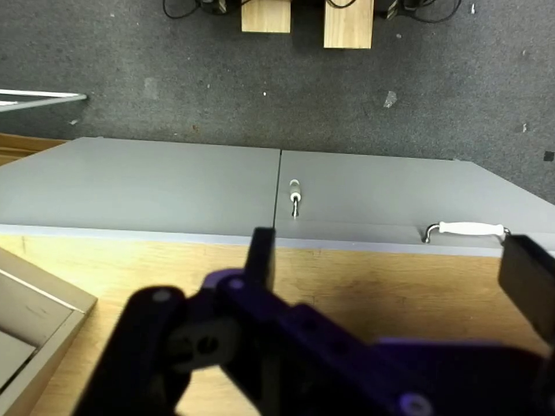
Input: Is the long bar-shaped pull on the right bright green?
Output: No, it's white with metal ends
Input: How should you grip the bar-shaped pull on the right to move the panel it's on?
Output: Close the jaws around the middle of its bar, then pull gently
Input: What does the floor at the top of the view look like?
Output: Dark grey and speckled, with small bits of debris
Input: Taking depth into account, what's the distance between the spot at pixel (x=500, y=246) and the white handle at (x=470, y=229)? Tell me briefly.
Output: Roughly 2.0 inches.
Input: Estimate how far from the lens the white handle at (x=470, y=229) is. Tell me briefly.
Output: It's roughly 25.8 inches from the lens.
